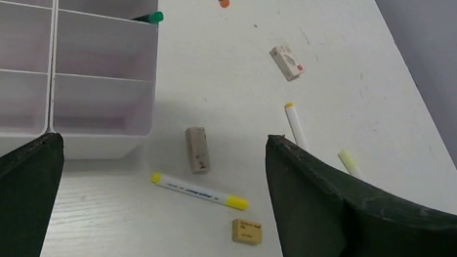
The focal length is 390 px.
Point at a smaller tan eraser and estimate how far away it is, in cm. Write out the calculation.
Location: (247, 232)
Opposite edges: (231, 232), (262, 232)
Size in pixels = 262 - 231 = 31 px
True size ~ 3.7 cm
Distance = focal length * true size / size in pixels = 390 * 3.7 / 31 = 46.5 cm
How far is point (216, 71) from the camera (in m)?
0.535
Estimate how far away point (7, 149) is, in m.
0.334
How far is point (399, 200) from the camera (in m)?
0.084
